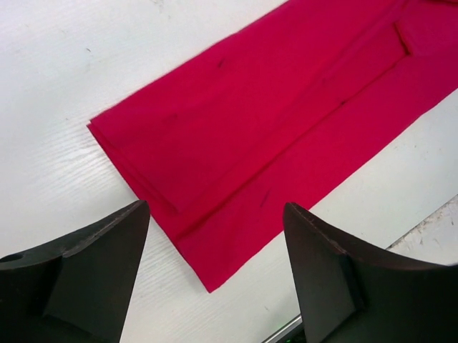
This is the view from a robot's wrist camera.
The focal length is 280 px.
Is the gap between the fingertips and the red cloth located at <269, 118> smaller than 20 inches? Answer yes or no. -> Yes
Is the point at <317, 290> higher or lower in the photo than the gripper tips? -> Lower
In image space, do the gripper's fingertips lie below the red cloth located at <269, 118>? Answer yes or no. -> Yes
